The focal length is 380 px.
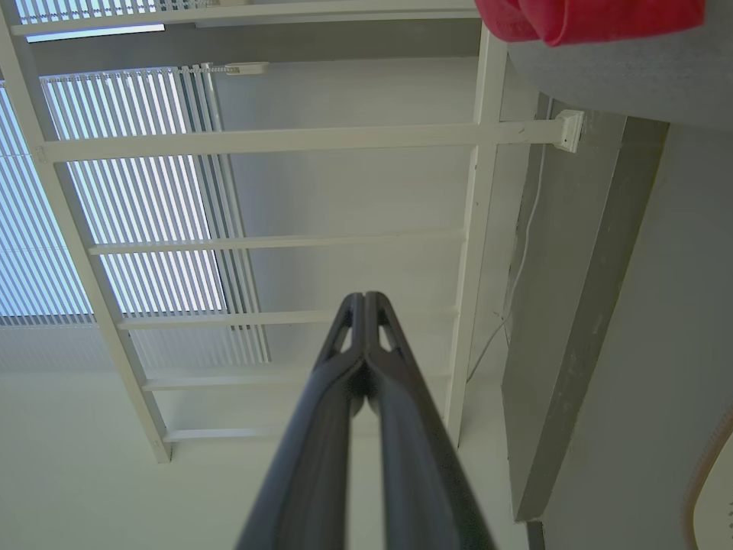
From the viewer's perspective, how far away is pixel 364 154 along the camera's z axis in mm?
933

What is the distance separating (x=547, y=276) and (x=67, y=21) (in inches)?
40.60

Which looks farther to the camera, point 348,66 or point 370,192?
point 370,192

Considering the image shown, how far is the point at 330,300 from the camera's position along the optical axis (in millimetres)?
1124

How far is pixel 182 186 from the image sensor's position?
866mm

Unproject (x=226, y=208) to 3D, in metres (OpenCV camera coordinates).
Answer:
(-0.341, -0.160, 0.896)

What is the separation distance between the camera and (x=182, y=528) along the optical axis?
0.969 metres

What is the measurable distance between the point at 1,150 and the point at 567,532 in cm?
175.1

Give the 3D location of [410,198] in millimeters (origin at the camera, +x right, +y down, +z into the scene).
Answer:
(117, -200, 993)

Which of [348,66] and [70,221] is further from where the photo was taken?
[348,66]

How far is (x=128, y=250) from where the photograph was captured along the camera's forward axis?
78.0 cm

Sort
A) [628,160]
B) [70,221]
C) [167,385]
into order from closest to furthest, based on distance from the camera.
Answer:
[628,160], [70,221], [167,385]

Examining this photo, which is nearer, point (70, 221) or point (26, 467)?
point (70, 221)

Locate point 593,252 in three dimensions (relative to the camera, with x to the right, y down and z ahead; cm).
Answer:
(39.5, -3.9, 65.7)

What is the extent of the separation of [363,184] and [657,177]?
0.605 metres

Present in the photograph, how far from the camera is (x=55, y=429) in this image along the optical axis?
1105 millimetres

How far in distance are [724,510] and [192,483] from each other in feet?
3.726

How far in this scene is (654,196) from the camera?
1.970 ft

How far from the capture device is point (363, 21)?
29.55 inches

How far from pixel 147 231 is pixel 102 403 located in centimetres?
64.3

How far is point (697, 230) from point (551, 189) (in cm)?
29.1

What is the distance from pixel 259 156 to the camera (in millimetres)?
924

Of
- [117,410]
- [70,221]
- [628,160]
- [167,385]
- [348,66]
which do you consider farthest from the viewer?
[117,410]
